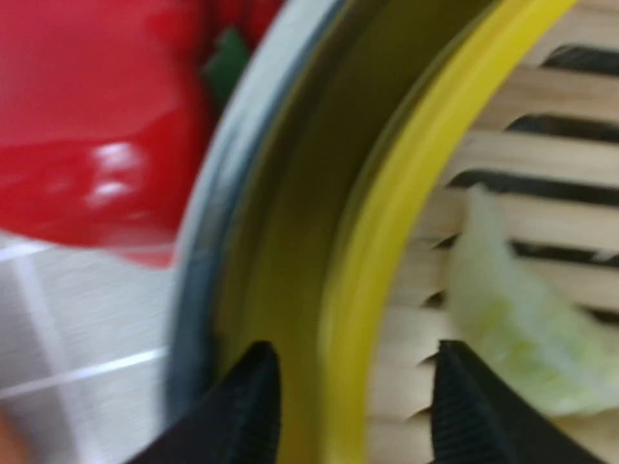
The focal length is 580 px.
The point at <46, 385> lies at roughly 15.6 cm from the camera.
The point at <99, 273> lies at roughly 15.3 cm from the camera.
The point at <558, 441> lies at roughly 7.7 cm from the camera.
